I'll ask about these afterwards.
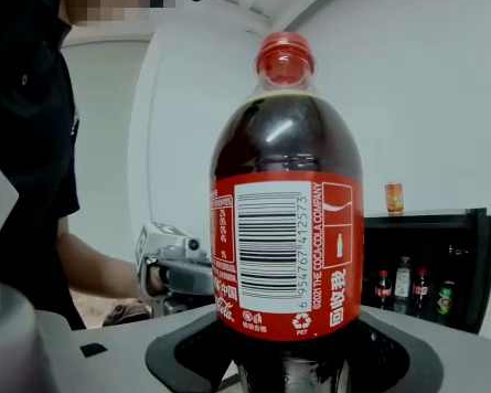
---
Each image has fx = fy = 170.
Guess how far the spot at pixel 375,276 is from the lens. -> 0.434 m
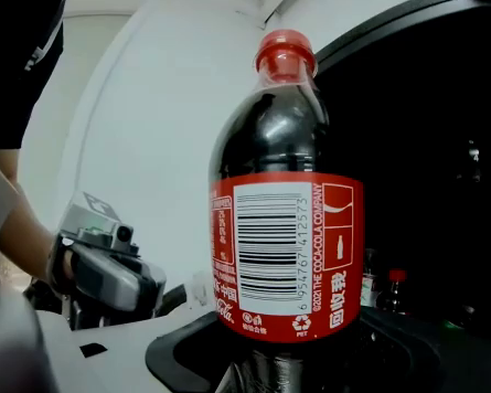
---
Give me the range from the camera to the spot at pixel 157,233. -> 0.763 m
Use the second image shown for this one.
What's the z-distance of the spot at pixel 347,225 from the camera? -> 0.054 m
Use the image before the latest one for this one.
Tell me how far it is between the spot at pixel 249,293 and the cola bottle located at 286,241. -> 0.028 m
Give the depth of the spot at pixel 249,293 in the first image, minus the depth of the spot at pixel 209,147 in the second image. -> -0.858 m
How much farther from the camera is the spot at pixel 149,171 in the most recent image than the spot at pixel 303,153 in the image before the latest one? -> 0.725 m
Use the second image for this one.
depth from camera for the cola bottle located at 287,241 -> 0.051 m
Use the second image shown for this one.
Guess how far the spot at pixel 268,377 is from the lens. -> 0.049 m
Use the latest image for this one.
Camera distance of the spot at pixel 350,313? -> 0.050 m
